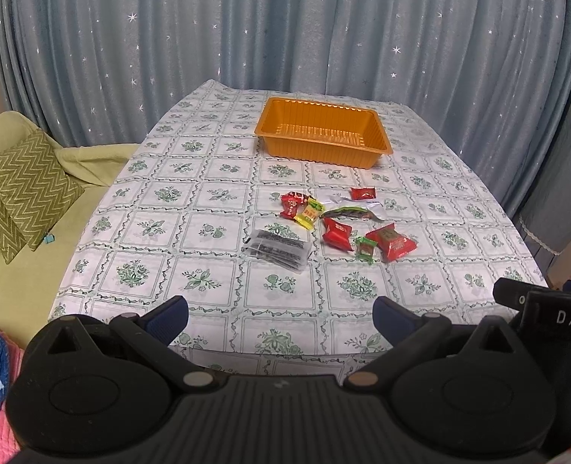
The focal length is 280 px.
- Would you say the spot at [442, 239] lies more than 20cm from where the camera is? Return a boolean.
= True
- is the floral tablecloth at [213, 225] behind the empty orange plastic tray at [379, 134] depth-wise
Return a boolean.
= False
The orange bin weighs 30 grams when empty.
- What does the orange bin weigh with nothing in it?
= 30 grams
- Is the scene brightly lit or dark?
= Brightly lit
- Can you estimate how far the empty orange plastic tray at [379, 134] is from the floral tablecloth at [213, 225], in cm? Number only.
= 40.7
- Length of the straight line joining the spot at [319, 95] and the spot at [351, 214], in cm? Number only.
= 64.4
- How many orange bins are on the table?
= One
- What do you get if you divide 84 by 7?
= Dividing 84 by 7 gives 12.
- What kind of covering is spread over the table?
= A white cloth with green floral print
